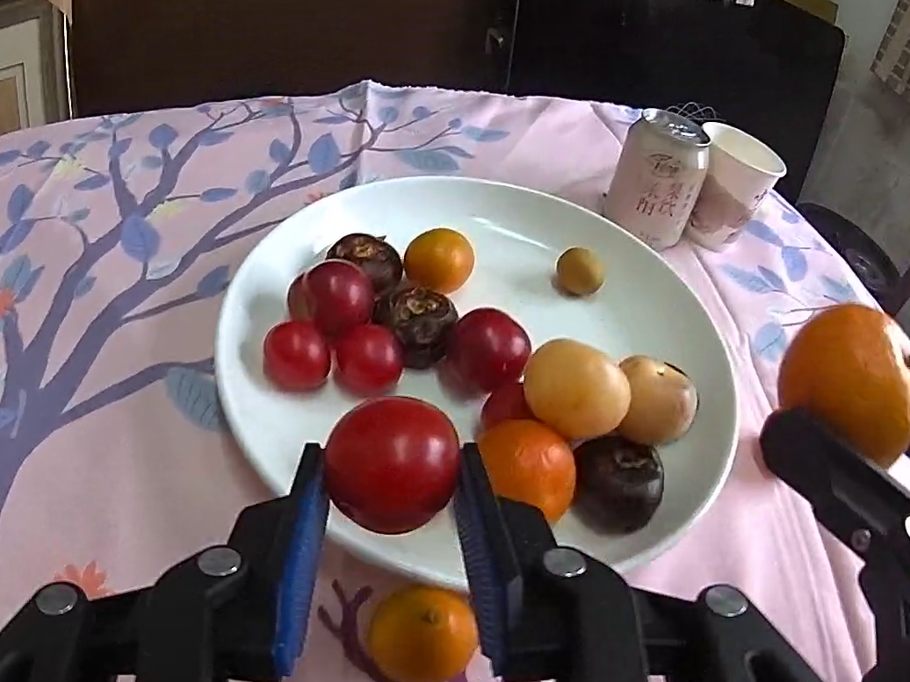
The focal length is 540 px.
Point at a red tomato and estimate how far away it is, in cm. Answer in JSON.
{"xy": [393, 475], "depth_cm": 10.7}
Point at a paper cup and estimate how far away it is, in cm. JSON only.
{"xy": [740, 181], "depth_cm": 31.8}
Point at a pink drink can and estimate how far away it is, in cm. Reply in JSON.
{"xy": [657, 190], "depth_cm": 33.2}
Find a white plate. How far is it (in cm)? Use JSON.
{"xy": [661, 269], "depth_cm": 29.5}
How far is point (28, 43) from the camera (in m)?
0.75
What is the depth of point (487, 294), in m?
0.31
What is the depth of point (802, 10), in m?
0.84
